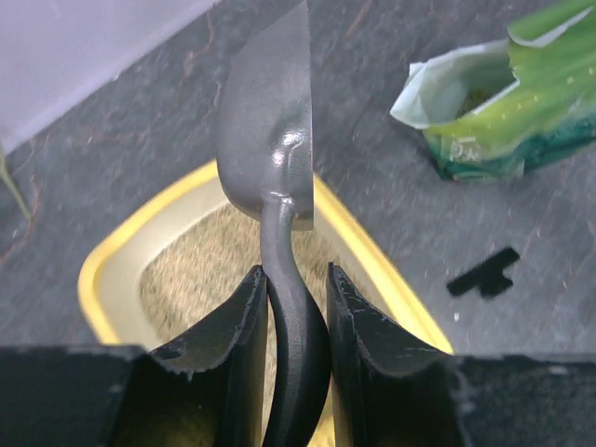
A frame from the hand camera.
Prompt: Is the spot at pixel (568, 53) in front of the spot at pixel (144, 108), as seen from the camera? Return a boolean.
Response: True

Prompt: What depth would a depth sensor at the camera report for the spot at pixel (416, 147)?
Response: Roughly 54.8 centimetres.

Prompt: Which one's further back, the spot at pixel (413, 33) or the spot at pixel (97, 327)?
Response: The spot at pixel (413, 33).

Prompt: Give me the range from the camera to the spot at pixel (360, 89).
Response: Roughly 56.7 centimetres.

